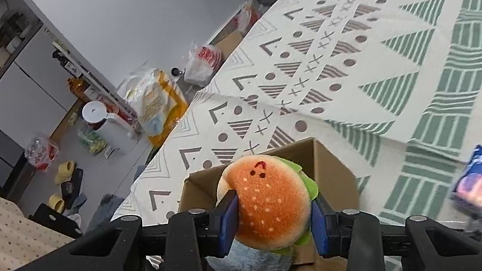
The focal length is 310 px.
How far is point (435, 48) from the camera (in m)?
0.356
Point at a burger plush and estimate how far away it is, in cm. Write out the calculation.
Location: (273, 189)
Endpoints: (256, 248), (274, 156)
Size in the image = sqrt((274 - 256)^2 + (248 - 156)^2) = 94 px
Actual size ≈ 4.2 cm
Depth = focal length * actual size / size in the image = 310 * 4.2 / 94 = 13.9 cm
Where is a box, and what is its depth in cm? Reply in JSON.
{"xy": [336, 181], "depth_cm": 24.3}
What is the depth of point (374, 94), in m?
0.369
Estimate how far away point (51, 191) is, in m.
1.639
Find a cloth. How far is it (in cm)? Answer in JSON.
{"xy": [403, 63], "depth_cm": 37.0}
